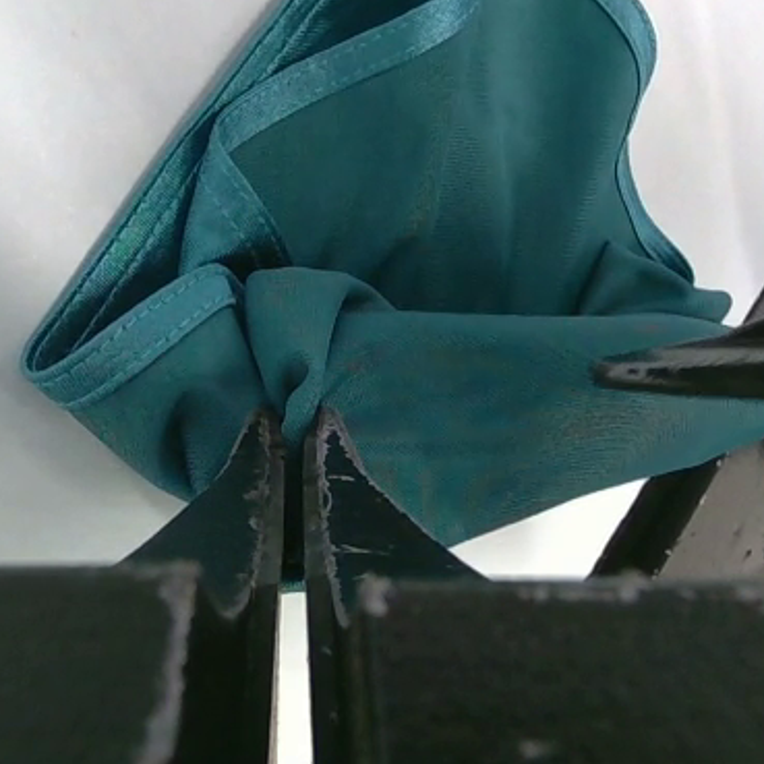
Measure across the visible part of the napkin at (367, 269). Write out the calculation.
Actual span: about 13.5 cm
Endpoints: (264, 22), (478, 534)
Span in pixels = sqrt((478 - 264)^2 + (534 - 22)^2) = 555 px
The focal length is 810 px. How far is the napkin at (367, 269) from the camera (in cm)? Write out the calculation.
Distance from the camera = focal length * actual span / span in pixels = 810 * 13.5 / 555 = 19.7 cm
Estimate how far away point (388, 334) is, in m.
0.178
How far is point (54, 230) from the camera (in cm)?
14.0
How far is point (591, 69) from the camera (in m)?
0.222
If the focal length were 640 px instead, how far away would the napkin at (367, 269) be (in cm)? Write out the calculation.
Distance from the camera = focal length * actual span / span in pixels = 640 * 13.5 / 555 = 15.6 cm
